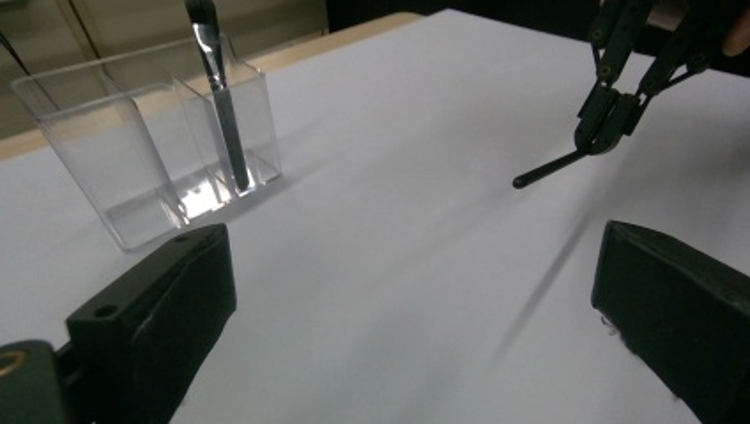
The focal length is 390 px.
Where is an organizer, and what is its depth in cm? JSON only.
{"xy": [121, 108], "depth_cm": 20.7}
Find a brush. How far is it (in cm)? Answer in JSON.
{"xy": [214, 69], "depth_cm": 27.1}
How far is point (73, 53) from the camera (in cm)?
117.6
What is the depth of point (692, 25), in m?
0.198
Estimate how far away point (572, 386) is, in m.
0.190
